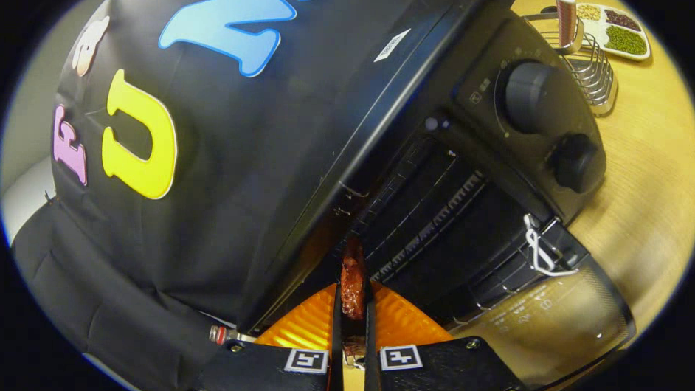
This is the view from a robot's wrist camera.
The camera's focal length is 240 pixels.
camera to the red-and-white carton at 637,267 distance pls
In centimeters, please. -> I can't answer that: there isn't a red-and-white carton in the photo.
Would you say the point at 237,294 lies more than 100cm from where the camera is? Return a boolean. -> False
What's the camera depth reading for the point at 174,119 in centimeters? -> Measured from the camera, the point at 174,119 is 36.1cm away.
